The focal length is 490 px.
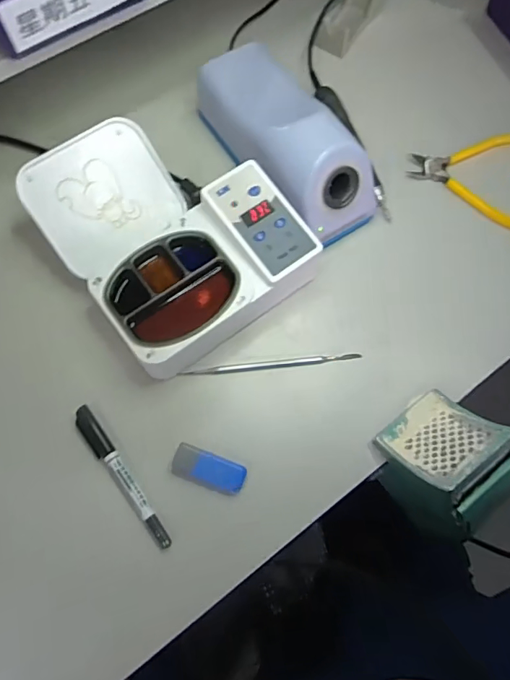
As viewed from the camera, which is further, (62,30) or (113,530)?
(113,530)

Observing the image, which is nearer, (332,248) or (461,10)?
(332,248)

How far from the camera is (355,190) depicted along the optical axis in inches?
18.19

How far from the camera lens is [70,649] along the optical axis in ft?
1.473

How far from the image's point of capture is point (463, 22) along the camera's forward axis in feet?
2.000

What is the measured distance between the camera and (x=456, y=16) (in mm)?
610

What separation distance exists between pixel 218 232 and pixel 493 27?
468mm

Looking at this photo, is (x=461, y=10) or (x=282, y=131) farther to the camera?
(x=461, y=10)

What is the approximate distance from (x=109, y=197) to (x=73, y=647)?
41.5 centimetres

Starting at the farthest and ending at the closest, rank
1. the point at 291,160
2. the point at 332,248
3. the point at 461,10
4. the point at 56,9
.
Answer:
the point at 461,10, the point at 332,248, the point at 291,160, the point at 56,9

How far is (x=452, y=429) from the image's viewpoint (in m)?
0.412

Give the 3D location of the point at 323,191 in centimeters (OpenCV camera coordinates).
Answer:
(6.2, -13.5, 44.5)

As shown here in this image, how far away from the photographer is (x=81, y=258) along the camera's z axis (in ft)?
1.445

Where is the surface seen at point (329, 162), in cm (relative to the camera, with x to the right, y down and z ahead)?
(6.6, -15.8, 43.6)

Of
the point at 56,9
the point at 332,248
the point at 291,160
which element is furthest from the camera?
the point at 332,248

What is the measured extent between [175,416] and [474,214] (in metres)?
0.378

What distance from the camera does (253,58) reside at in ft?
1.555

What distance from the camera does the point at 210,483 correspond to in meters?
0.413

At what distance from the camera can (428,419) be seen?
1.420ft

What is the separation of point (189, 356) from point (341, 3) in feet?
1.591

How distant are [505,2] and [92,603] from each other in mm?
811

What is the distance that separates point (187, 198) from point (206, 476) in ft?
0.875

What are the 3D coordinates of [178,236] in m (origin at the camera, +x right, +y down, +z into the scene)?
(-0.069, -0.093, 0.439)
